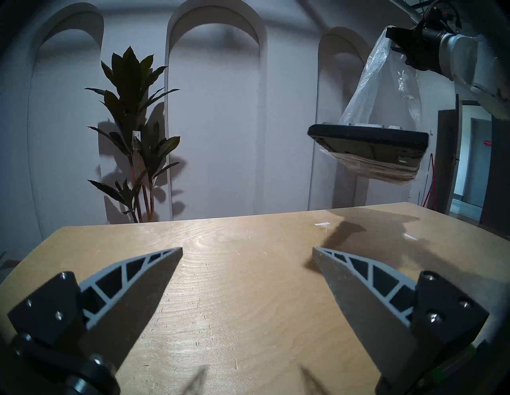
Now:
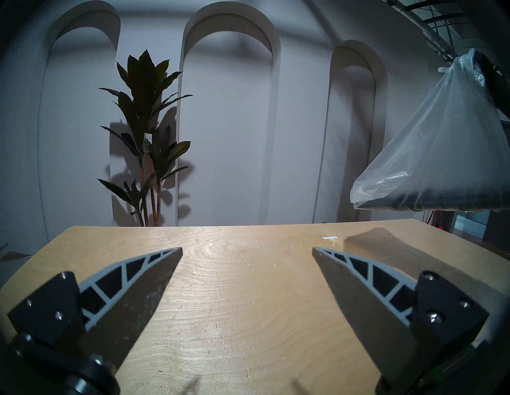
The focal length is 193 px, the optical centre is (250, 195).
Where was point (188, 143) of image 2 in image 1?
[178, 138]
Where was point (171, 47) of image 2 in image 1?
[155, 42]
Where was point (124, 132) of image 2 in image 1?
[113, 131]
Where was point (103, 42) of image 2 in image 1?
[87, 43]
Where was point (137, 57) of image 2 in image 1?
[121, 55]
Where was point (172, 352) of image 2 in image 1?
[159, 346]
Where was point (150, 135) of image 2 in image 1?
[138, 133]
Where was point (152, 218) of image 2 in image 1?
[146, 216]
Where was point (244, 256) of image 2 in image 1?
[235, 246]
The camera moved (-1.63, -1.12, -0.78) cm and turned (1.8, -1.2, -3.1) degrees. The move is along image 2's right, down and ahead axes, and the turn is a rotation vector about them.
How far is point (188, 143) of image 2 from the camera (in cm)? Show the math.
In image 1: (178, 138)
Lens distortion: small
With the camera's turn undone = (178, 138) rotated by (-1.8, 1.2, 3.1) degrees = (186, 141)
Shift in x = 186 − 188 = -2 px, too small to triangulate
Depth ≈ 139.1 cm
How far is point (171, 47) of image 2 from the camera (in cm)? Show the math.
In image 1: (155, 42)
Lens distortion: too large to triangulate
Depth ≈ 127.0 cm
